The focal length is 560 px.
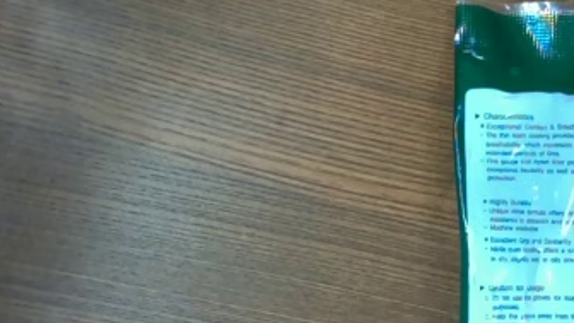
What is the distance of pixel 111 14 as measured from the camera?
0.842 feet

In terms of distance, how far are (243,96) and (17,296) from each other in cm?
12.1

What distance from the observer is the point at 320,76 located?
0.24 m

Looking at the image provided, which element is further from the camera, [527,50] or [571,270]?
[527,50]

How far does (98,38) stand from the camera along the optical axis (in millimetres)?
256

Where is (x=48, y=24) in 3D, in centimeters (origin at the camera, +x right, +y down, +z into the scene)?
(-10.0, -5.8, 25.9)

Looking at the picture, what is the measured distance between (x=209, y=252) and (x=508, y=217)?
4.83 inches

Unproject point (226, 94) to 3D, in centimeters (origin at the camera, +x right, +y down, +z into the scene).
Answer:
(-2.5, -2.8, 24.5)

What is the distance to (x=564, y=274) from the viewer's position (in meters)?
0.20

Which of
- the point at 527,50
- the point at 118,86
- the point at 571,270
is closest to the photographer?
the point at 571,270

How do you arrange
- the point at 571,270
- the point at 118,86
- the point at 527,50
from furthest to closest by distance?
the point at 118,86
the point at 527,50
the point at 571,270

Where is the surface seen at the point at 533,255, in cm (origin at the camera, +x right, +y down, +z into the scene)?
(9.7, 3.7, 20.6)

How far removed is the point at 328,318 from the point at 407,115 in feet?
0.30

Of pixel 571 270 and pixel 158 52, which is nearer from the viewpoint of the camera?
pixel 571 270

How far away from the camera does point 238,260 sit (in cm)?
23.5

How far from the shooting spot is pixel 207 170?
242mm

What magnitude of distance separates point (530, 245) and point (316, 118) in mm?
103

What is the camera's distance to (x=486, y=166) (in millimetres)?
216

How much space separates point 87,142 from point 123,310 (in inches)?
2.79

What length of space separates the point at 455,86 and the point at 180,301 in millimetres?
145

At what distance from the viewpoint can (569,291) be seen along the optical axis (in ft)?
0.66

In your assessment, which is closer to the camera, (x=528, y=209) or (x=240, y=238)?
(x=528, y=209)

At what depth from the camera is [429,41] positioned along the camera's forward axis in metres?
0.24
